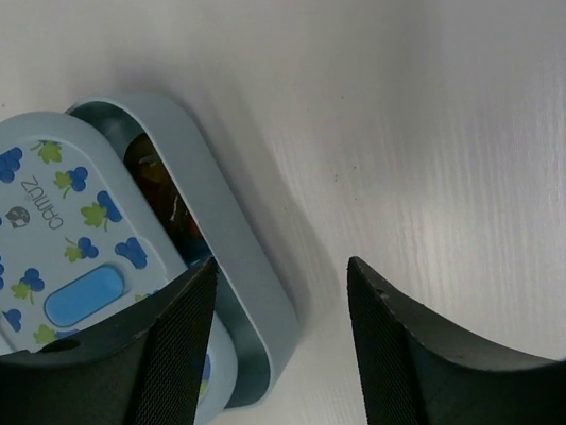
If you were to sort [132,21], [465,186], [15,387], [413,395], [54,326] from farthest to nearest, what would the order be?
[132,21]
[54,326]
[465,186]
[413,395]
[15,387]

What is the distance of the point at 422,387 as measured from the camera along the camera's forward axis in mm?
67

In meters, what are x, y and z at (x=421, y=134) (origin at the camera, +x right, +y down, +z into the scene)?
(0.062, -0.035, 0.184)

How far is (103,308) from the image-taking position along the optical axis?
208mm

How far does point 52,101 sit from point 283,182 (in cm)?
17.1

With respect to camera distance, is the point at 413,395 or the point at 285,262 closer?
the point at 413,395

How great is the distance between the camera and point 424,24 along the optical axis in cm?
16.9

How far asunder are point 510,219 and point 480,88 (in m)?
0.059

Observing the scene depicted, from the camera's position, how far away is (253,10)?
0.645ft

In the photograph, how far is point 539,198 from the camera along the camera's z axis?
0.173 metres

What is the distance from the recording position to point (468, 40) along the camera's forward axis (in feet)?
0.538

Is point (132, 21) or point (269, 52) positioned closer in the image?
point (269, 52)

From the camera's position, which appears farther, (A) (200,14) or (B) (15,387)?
(A) (200,14)

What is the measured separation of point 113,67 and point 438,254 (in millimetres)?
209

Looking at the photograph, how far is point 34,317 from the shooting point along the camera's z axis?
0.205 meters

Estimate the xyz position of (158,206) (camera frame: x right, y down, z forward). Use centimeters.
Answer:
(-6.9, -0.3, 23.1)

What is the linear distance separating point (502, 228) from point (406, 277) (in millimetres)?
52

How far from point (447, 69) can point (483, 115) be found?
0.080ft

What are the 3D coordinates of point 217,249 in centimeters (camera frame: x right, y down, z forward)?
(-3.2, 1.8, 20.4)

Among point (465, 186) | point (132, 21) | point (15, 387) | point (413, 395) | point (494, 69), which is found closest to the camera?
point (15, 387)

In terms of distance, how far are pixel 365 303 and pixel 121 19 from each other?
0.688 ft

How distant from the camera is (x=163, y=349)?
0.274 feet

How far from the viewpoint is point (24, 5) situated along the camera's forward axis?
256 mm
